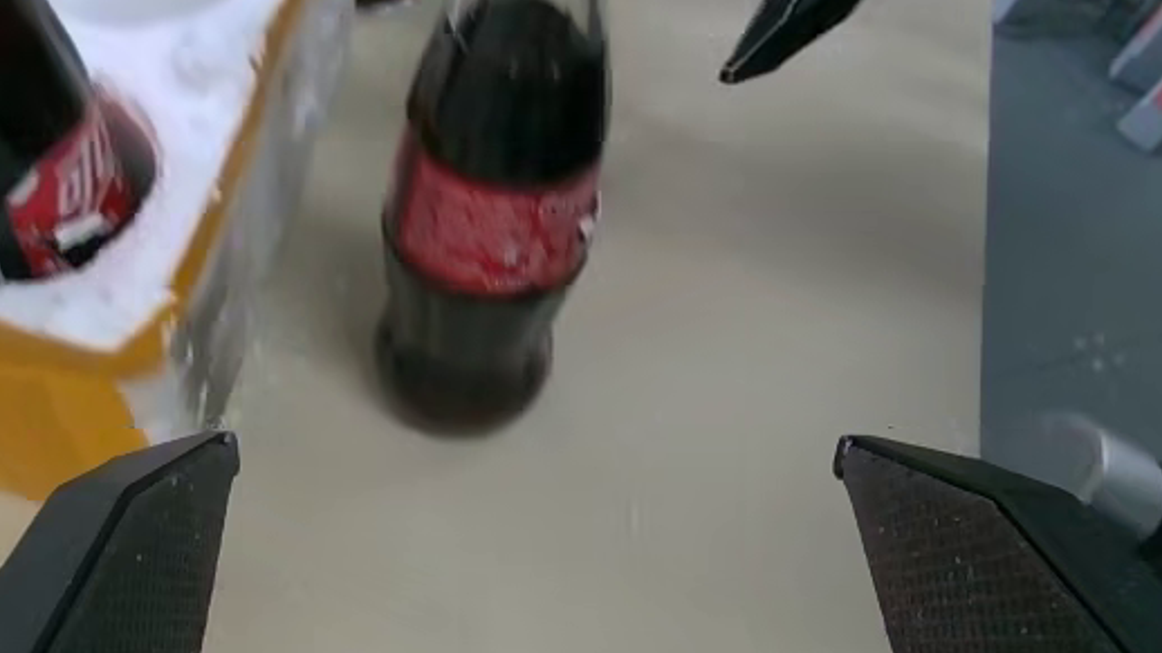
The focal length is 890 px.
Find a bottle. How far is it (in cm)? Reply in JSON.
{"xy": [490, 214], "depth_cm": 20.2}
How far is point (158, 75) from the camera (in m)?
0.217
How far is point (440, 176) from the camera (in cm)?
20.1
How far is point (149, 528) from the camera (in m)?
0.077
